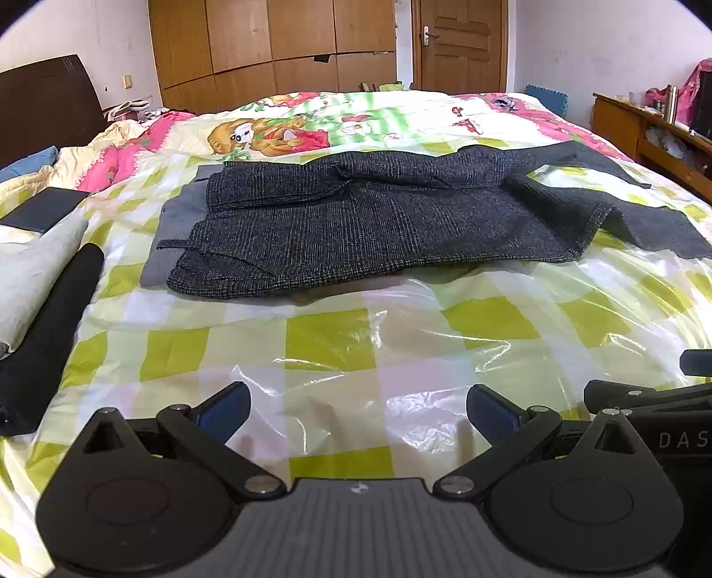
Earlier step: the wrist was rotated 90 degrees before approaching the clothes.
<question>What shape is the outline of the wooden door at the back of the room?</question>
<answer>Rectangular</answer>
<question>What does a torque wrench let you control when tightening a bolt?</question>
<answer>It lets you control how much turning force is applied to the bolt.</answer>
<question>Which is the more faraway one, the bed at pixel (338,342) or the spot at (429,79)?</question>
<answer>Between the bed at pixel (338,342) and the spot at (429,79), the one lying at greater depth is the spot at (429,79).</answer>
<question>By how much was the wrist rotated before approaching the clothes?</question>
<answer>The wrist was rotated 90 degrees.</answer>
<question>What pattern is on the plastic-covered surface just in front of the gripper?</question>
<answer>It has a checked pattern of coloured squares.</answer>
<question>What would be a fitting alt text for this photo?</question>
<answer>A robot gripper faces a bed with a dark garment spread across its plastic-covered surface.</answer>
